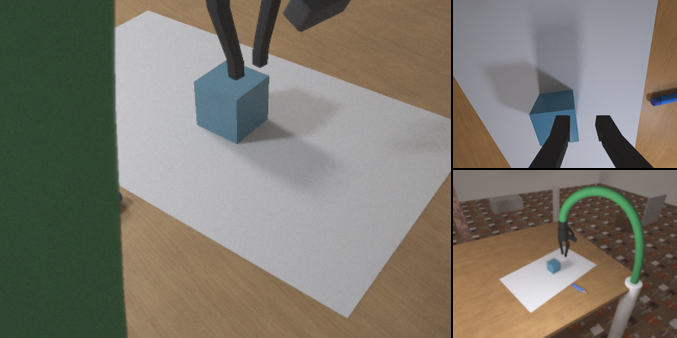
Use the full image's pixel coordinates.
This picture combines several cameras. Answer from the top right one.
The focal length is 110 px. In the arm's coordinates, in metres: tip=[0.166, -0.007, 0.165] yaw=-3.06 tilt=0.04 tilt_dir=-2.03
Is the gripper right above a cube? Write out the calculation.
Cube: at (549, 112)
Going straight down, the gripper lands at: (575, 78)
Gap right in the picture ≈ -0.036 m
Gap up in the picture ≈ -0.024 m
Picture right, in the arm's axes = (cos(yaw), sin(yaw)) = (cos(-3.06), sin(-3.06)) = (-0.997, -0.082)
Picture up, in the arm's axes = (-sin(yaw), cos(yaw)) = (0.082, -0.997)
Move = gap right × picture right + gap up × picture up = -0.036 × (-0.997, -0.082) + (-0.024) × (0.082, -0.997) = (0.034, 0.027) m
New position = tip + move = (0.166, -0.007) + (0.034, 0.027) = (0.200, 0.020) m
Distance to move = √(0.034² + 0.027²) = 0.043 m
Lined up (within 0.02 m)? 0.043 ≥ 0.02, so no
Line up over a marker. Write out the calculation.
Marker: at (674, 97)
Going straight down, the gripper lands at: (575, 78)
Gap right in the picture ≈ 0.170 m
Gap up in the picture ≈ -0.031 m
Picture right, in the arm's axes = (cos(yaw), sin(yaw)) = (cos(-3.06), sin(-3.06)) = (-0.997, -0.082)
Picture up, in the arm's axes = (-sin(yaw), cos(yaw)) = (0.082, -0.997)
Move = gap right × picture right + gap up × picture up = 0.170 × (-0.997, -0.082) + (-0.031) × (0.082, -0.997) = (-0.172, 0.017) m
New position = tip + move = (0.166, -0.007) + (-0.172, 0.017) = (-0.006, 0.010) m
Distance to move = √((-0.172)² + 0.017²) = 0.173 m
Lined up to begin with (within 0.02 m)? 0.173 ≥ 0.02, so no
